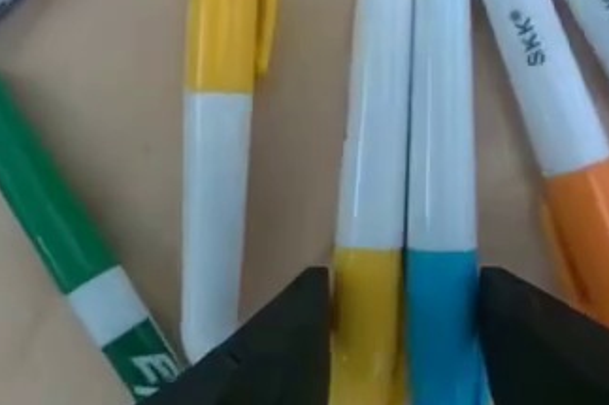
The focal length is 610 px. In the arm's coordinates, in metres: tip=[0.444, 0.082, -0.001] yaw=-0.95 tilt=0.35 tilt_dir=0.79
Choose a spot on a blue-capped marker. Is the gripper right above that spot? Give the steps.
Blue-capped marker: pixel (442, 179)
Where the gripper would land: (403, 285)
Gap right in the image ≈ 0.006 m
Gap up in the image ≈ 0.019 m
Image right, in the arm's axes = (cos(yaw), sin(yaw)) = (cos(-0.95), sin(-0.95)) = (0.582, -0.813)
Image up, in the arm's axes = (-sin(yaw), cos(yaw)) = (0.813, 0.582)
Move = gap right × image right + gap up × image up = 0.006 × (0.582, -0.813) + 0.019 × (0.813, 0.582) = (0.019, 0.006) m
Target = tip + move = (0.444, 0.082) + (0.019, 0.006) = (0.463, 0.088) m
Length of the move = √(0.019² + 0.006²) = 0.01992 m
Lined up (within 0.02 m)? 0.01992 < 0.02, so yes
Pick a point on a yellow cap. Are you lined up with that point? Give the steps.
Yellow cap: pixel (368, 358)
Where the gripper would land: (403, 285)
Gap right in the image ≈ -0.007 m
Gap up in the image ≈ -0.011 m
Image right, in the arm's axes = (cos(yaw), sin(yaw)) = (cos(-0.95), sin(-0.95)) = (0.582, -0.813)
Image up, in the arm's axes = (-sin(yaw), cos(yaw)) = (0.813, 0.582)
Move = gap right × image right + gap up × image up = -0.007 × (0.582, -0.813) + (-0.011) × (0.813, 0.582) = (-0.013, -0.001) m
Target = tip + move = (0.444, 0.082) + (-0.013, -0.001) = (0.431, 0.081) m
Length of the move = √((-0.013)² + (-0.001)²) = 0.013 m
Lined up (within 0.02 m)? 0.013 < 0.02, so yes
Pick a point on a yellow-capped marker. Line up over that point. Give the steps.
Yellow-capped marker: pixel (372, 179)
Where the gripper would land: (403, 285)
Gap right in the image ≈ -0.006 m
Gap up in the image ≈ 0.019 m
Image right, in the arm's axes = (cos(yaw), sin(yaw)) = (cos(-0.95), sin(-0.95)) = (0.582, -0.813)
Image up, in the arm's axes = (-sin(yaw), cos(yaw)) = (0.813, 0.582)
Move = gap right × image right + gap up × image up = -0.006 × (0.582, -0.813) + 0.019 × (0.813, 0.582) = (0.012, 0.016) m
Target = tip + move = (0.444, 0.082) + (0.012, 0.016) = (0.456, 0.098) m
Length of the move = √(0.012² + 0.016²) = 0.02000 m
Lined up to begin with (within 0.02 m)? 0.02000 ≥ 0.02, so no
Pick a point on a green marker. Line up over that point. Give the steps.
Green marker: pixel (49, 234)
Where the gripper would land: (403, 285)
Gap right in the image ≈ -0.065 m
Gap up in the image ≈ 0.009 m
Image right, in the arm's axes = (cos(yaw), sin(yaw)) = (cos(-0.95), sin(-0.95)) = (0.582, -0.813)
Image up, in the arm's axes = (-sin(yaw), cos(yaw)) = (0.813, 0.582)
Move = gap right × image right + gap up × image up = -0.065 × (0.582, -0.813) + 0.009 × (0.813, 0.582) = (-0.031, 0.058) m
Target = tip + move = (0.444, 0.082) + (-0.031, 0.058) = (0.413, 0.140) m
Length of the move = √((-0.031)² + 0.058²) = 0.066 m
Lined up to begin with (within 0.02 m)? 0.066 ≥ 0.02, so no
